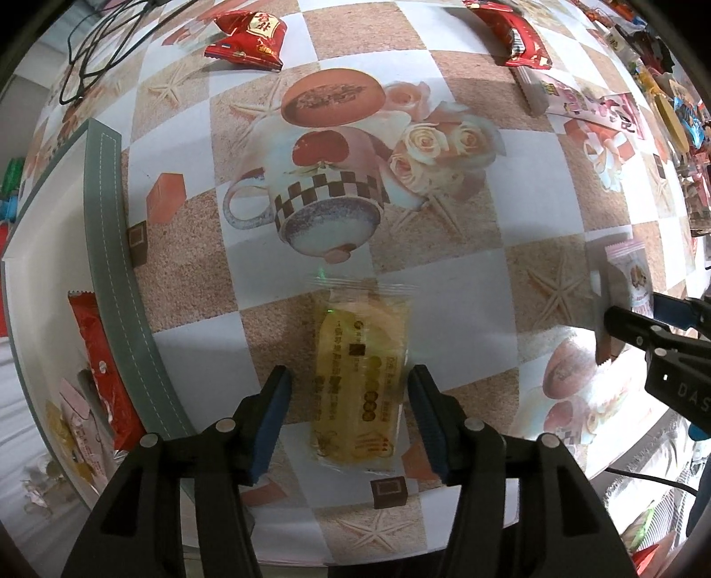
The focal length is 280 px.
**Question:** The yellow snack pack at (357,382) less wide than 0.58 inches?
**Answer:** No

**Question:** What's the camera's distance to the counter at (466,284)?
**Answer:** Roughly 4 inches

